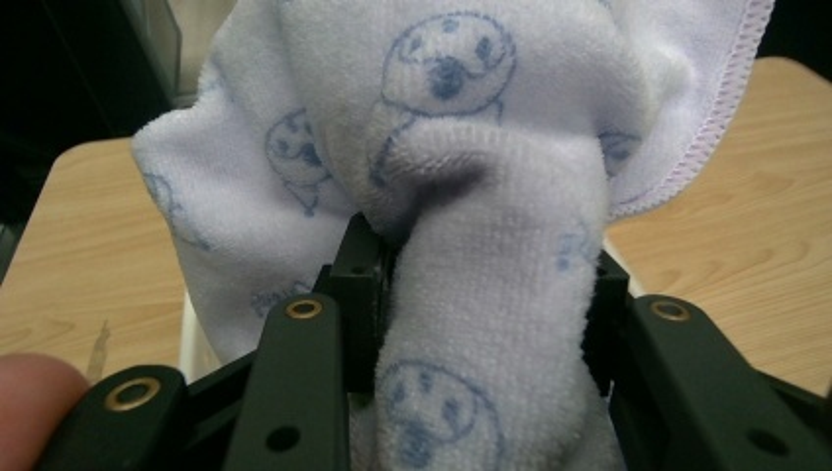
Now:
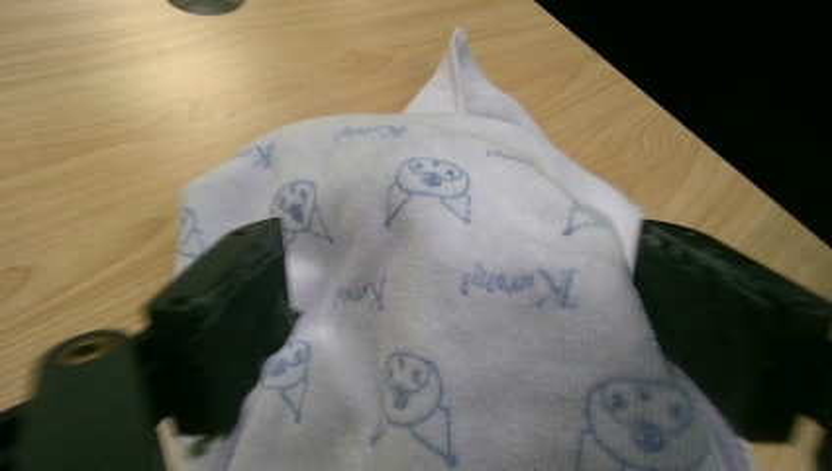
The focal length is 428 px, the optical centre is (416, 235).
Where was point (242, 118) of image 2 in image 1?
[701, 215]
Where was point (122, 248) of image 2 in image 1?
[662, 284]
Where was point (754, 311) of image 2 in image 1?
on the gripper
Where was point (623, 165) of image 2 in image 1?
out of view
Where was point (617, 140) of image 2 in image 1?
out of view
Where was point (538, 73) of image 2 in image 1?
out of view
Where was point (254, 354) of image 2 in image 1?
on the gripper
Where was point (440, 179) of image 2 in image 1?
out of view
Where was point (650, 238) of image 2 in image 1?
on the gripper
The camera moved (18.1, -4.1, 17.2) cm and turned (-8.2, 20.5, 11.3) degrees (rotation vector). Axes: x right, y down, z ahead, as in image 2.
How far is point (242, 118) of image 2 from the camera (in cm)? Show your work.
Match in image 1: (701, 215)
Lens distortion: small
Without the rotation = (701, 215) rotated by (8.2, -20.5, -11.3) degrees = (507, 125)
Parallax in x = 507 - 242 = 265 px
Pixels from centre = 507 - 416 = 91 px
Depth = (focal length * move right - pixels from centre * move ahead) / parallax = (428 * 18.1 - 91 * 17.2) / 265 = (7746.8 - 1565.2) / 265 = 6181.6 / 265 = 23.3 cm
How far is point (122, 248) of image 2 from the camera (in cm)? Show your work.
Match in image 1: (662, 284)
Lens distortion: small
Without the rotation = (662, 284) rotated by (8.2, -20.5, -11.3) degrees = (486, 191)
Parallax in x = 486 - 122 = 364 px
Pixels from centre = 486 - 416 = 70 px
Depth = (focal length * move right - pixels from centre * move ahead) / parallax = (428 * 18.1 - 70 * 17.2) / 364 = (7746.8 - 1204) / 364 = 6542.8 / 364 = 18.0 cm
